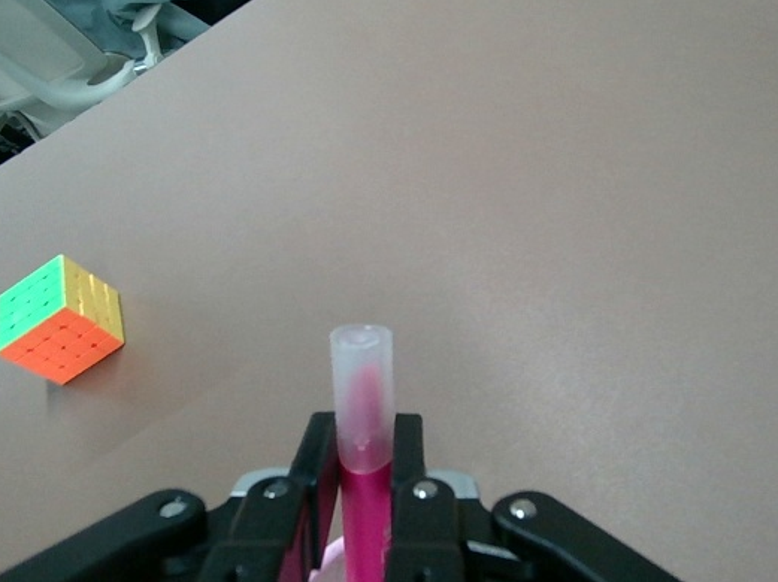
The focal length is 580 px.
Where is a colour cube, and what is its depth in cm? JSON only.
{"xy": [58, 318], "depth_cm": 40.4}
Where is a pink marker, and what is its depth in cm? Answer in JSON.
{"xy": [360, 345], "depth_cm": 13.5}
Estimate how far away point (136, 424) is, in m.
0.395
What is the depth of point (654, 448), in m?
0.269
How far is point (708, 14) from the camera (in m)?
0.407
